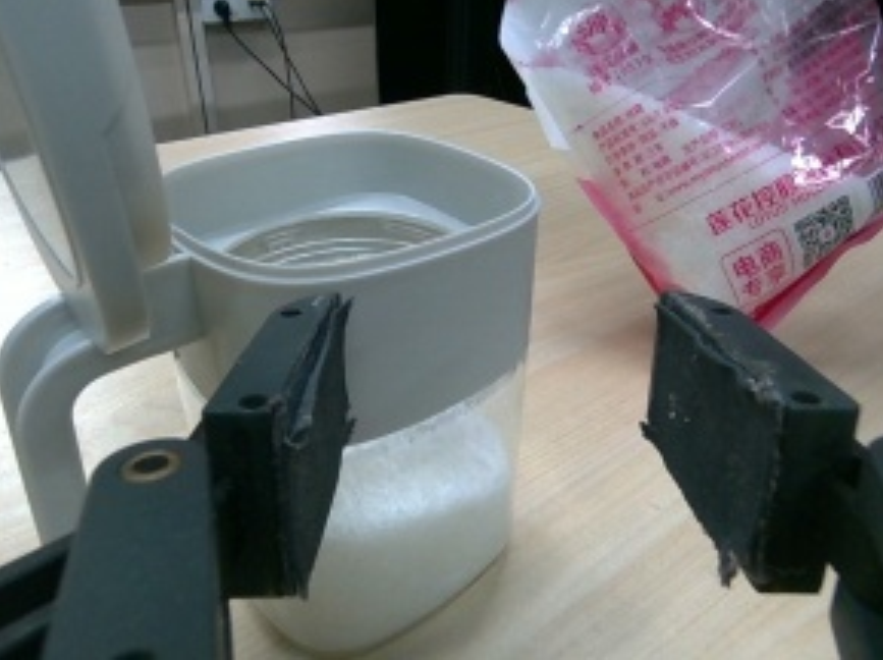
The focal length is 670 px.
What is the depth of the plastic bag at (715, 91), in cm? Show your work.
Real span ≈ 13.3 cm
Edges: (577, 160), (878, 10)
Span in pixels = √((878 − 577)² + (160 − 10)²) = 336 px
Depth = focal length × real span ÷ span in pixels = 670 × 13.3 ÷ 336 = 26.5 cm
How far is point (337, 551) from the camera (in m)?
0.143
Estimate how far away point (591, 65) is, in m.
0.255
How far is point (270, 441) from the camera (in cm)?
6.8
